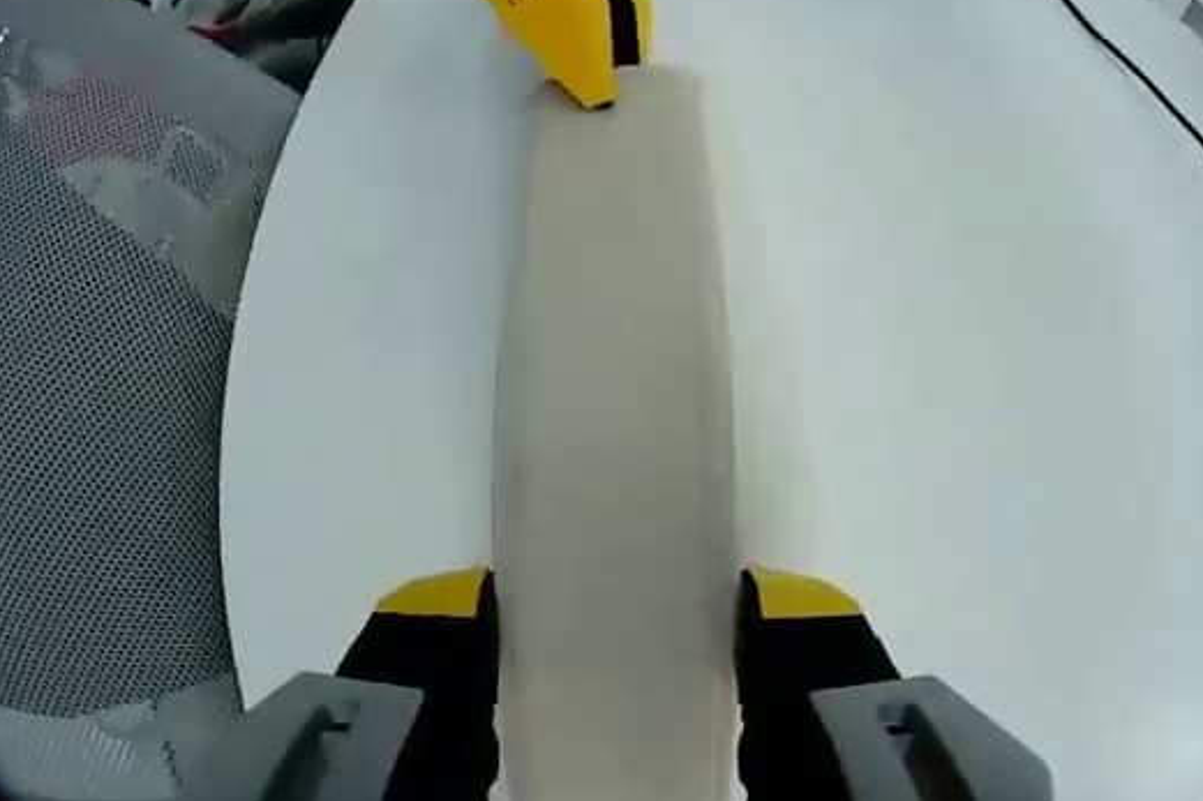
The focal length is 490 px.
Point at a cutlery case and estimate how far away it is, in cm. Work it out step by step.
Position in the image: (617, 488)
Edges: (495, 467), (735, 467)
Apparent size = 735 - 495 = 240 px
Real size: about 5.6 cm
Distance from the camera = focal length * real size / apparent size = 490 * 5.6 / 240 = 11.4 cm
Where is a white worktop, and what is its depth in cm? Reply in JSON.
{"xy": [952, 280], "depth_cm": 13.4}
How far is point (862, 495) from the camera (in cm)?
12.2
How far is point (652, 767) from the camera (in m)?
0.082
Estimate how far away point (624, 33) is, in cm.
14.2
